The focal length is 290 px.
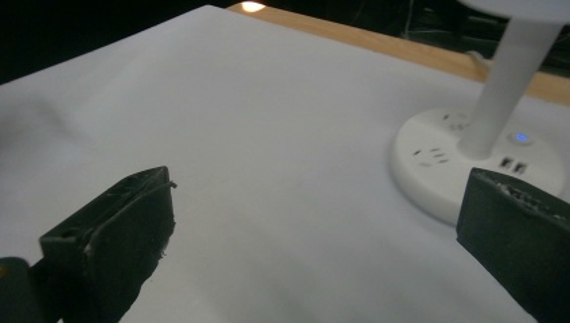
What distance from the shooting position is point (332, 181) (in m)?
0.26

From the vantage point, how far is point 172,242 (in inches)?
9.00

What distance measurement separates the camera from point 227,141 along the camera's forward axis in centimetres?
30.4

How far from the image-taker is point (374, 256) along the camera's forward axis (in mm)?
206

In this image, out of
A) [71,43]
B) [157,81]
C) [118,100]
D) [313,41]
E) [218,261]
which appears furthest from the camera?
[71,43]

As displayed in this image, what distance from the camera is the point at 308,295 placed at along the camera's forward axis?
7.56 inches

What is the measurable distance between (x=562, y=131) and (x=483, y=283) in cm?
19.2

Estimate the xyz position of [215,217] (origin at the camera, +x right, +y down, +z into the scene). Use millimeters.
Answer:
(-56, 46, 241)

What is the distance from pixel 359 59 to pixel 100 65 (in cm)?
39.8

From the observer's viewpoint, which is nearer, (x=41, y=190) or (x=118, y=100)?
(x=41, y=190)

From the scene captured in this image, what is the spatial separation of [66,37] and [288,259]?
59.6 cm

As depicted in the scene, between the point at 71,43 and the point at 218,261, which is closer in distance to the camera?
the point at 218,261

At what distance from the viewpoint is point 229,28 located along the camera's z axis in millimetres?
508

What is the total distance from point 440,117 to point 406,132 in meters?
0.04

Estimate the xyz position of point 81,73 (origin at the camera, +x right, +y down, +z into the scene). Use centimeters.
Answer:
(-31.0, -13.6, 44.3)

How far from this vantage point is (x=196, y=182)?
27.0cm

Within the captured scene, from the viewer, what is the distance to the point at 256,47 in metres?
0.45
